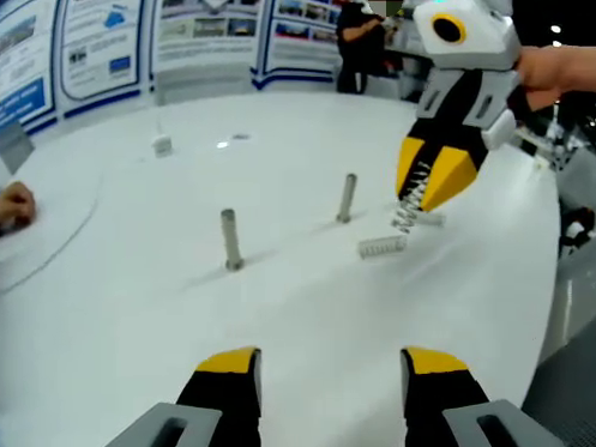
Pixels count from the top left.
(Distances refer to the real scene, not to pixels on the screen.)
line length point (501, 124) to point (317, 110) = 0.753 meters.
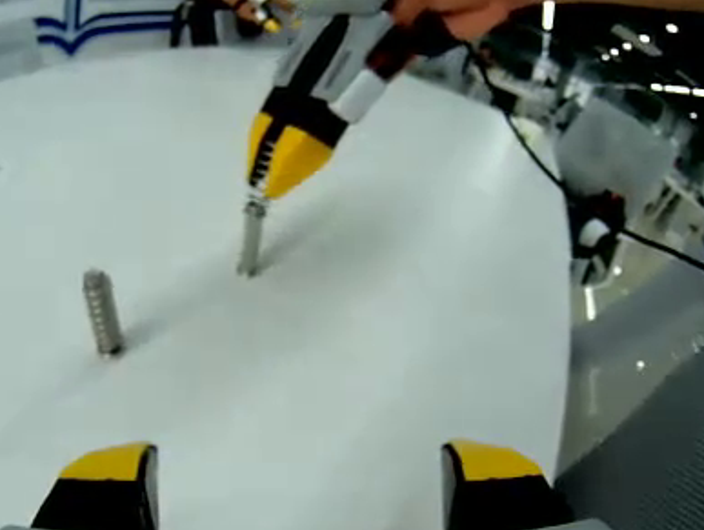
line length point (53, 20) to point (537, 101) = 5.907 meters.
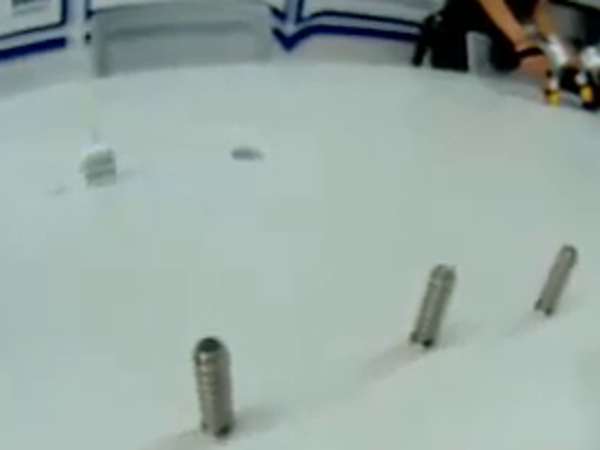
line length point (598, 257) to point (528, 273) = 0.117 meters.
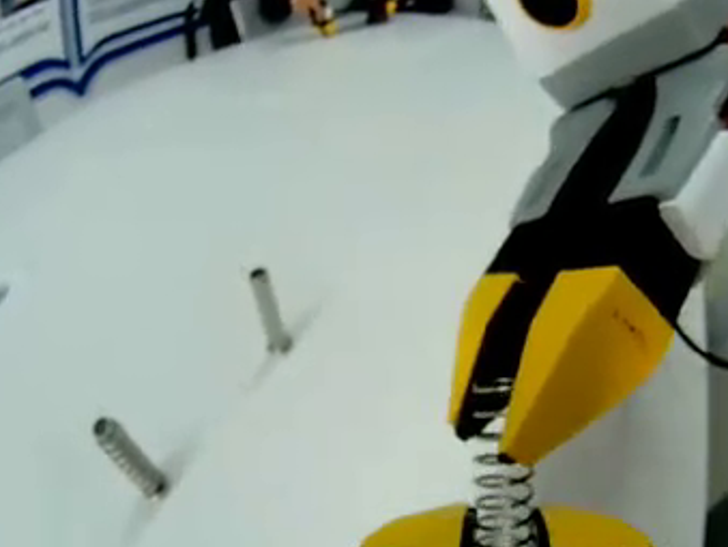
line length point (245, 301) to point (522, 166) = 0.318 meters.
